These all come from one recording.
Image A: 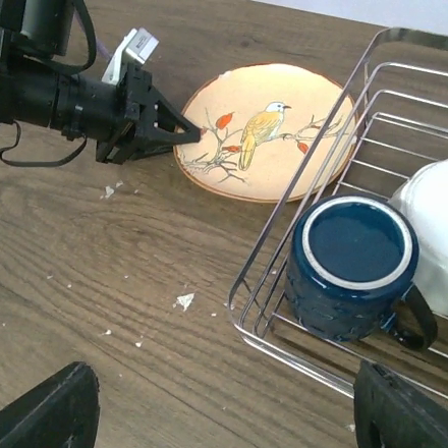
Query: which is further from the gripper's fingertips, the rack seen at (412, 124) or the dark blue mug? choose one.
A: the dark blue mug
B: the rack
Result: B: the rack
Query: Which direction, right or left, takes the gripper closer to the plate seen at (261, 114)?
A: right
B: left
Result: A: right
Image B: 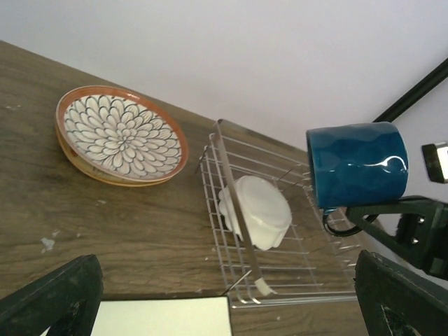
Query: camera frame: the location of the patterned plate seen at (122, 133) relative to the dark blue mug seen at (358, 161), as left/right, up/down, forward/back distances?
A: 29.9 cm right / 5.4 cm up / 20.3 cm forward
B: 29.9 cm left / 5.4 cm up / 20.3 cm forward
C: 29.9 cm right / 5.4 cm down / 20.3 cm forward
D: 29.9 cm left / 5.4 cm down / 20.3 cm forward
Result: B: 29.9 cm left / 5.4 cm up / 20.3 cm forward
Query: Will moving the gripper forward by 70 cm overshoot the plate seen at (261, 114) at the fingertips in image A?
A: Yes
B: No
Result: A: Yes
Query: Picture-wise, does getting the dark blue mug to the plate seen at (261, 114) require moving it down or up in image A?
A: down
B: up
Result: B: up
